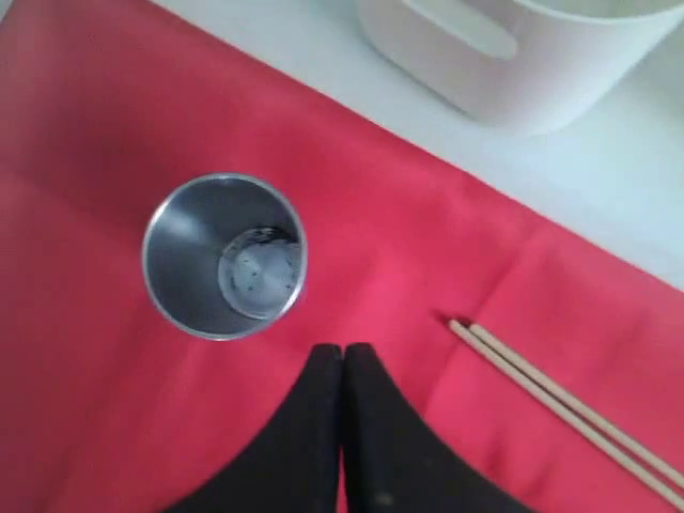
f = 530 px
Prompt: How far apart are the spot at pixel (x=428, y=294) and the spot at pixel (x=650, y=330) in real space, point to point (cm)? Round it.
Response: 12 cm.

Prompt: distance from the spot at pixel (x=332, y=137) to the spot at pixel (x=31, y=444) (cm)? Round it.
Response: 26 cm.

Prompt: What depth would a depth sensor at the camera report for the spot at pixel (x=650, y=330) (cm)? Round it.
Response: 28 cm.

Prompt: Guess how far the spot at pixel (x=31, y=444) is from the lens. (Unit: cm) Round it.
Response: 32 cm.

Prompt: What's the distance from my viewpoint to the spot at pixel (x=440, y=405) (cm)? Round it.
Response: 29 cm.

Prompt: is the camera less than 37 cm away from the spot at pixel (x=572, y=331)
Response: Yes.

